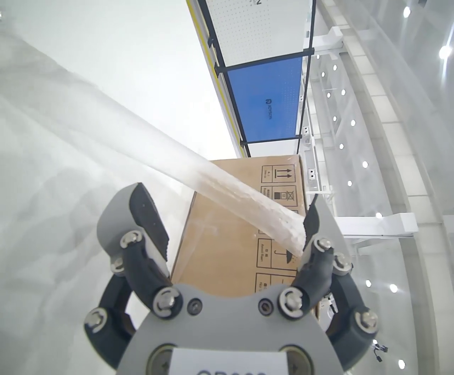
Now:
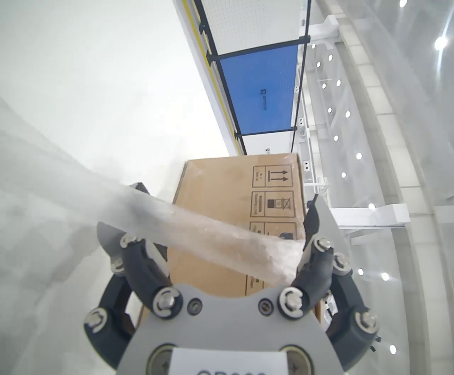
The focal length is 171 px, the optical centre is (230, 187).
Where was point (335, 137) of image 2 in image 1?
[341, 146]
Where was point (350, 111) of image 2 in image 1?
[356, 120]
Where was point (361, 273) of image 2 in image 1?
[368, 285]
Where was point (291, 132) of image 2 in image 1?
[296, 141]
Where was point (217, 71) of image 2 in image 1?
[225, 82]
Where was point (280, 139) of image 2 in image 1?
[284, 146]
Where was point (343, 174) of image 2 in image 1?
[349, 183]
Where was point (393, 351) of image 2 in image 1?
[401, 366]
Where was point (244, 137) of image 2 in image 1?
[249, 144]
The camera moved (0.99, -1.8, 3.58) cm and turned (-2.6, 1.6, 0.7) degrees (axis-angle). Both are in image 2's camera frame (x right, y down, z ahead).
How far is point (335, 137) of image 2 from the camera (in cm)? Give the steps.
Same point in image 1: (341, 146)
Lens distortion: small
With the camera's turn undone = (341, 146) rotated by (2.6, -1.6, -0.7) degrees = (335, 137)
Disparity in x = 335 − 335 = 0 px, too small to triangulate
Estimated depth ≈ 615.1 cm
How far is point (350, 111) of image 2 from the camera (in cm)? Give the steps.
Same point in image 1: (356, 120)
Lens distortion: too large to triangulate
Estimated depth ≈ 564.0 cm
